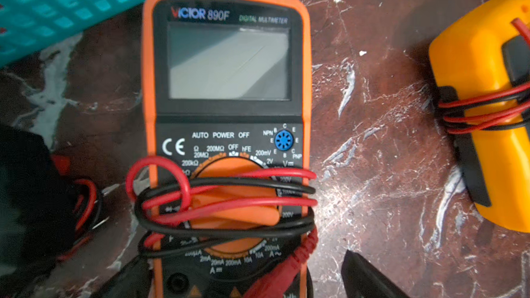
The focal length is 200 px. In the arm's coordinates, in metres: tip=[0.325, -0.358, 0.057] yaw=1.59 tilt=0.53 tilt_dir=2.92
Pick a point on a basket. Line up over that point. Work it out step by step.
Basket: at (22, 8)
Where the gripper would land: (247, 261)
Offset right in the picture: about -0.096 m
Offset up in the picture: about 0.106 m
Picture right, in the arm's axes = (cos(yaw), sin(yaw)) = (cos(1.59), sin(1.59)) = (-0.019, 1.000)
Picture up, in the arm's axes = (-sin(yaw), cos(yaw)) = (-1.000, -0.019)
Move = offset right * picture right + offset up * picture up = -0.096 * (-0.019, 1.000) + 0.106 * (-1.000, -0.019) = (-0.104, -0.098) m
Target = tip + move = (0.325, -0.358) + (-0.104, -0.098) = (0.221, -0.456) m
Length of the move = sqrt((-0.104)^2 + (-0.098)^2) = 0.143 m
Lined up to begin with (within 0.02 m)? 0.143 >= 0.02, so no
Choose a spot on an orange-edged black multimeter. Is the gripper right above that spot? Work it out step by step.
Orange-edged black multimeter: at (226, 46)
Where the gripper would land: (247, 261)
Offset right in the picture: about -0.009 m
Offset up in the picture: about 0.094 m
Picture right, in the arm's axes = (cos(yaw), sin(yaw)) = (cos(1.59), sin(1.59)) = (-0.019, 1.000)
Picture up, in the arm's axes = (-sin(yaw), cos(yaw)) = (-1.000, -0.019)
Move = offset right * picture right + offset up * picture up = -0.009 * (-0.019, 1.000) + 0.094 * (-1.000, -0.019) = (-0.094, -0.011) m
Target = tip + move = (0.325, -0.358) + (-0.094, -0.011) = (0.231, -0.369) m
Length of the move = sqrt((-0.094)^2 + (-0.011)^2) = 0.095 m
Lined up (within 0.02 m)? 0.095 >= 0.02, so no
